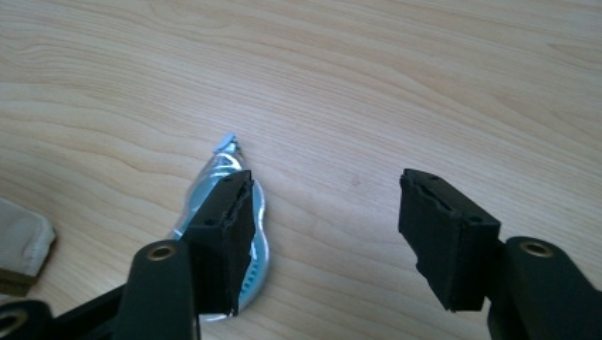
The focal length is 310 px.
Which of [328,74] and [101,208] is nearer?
[101,208]

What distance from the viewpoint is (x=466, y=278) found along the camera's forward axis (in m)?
0.072

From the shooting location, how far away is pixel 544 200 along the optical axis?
15.5 centimetres

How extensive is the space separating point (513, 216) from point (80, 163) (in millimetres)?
243

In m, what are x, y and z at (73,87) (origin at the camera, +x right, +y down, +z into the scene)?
(-0.159, -0.059, 0.214)

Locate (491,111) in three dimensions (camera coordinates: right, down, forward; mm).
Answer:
(113, -35, 181)

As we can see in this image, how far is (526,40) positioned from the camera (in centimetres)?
20.3

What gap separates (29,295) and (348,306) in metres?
0.157

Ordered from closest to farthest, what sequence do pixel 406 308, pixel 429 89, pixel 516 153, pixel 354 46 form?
1. pixel 406 308
2. pixel 516 153
3. pixel 429 89
4. pixel 354 46

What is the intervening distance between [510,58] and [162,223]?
0.235 m

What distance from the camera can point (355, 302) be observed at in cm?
14.0

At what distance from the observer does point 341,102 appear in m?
0.192

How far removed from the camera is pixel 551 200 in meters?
0.155

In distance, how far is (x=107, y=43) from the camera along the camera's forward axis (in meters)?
0.233

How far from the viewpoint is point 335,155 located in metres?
0.175

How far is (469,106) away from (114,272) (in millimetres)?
216

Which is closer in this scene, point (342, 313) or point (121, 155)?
point (342, 313)

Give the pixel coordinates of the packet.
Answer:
(259, 245)
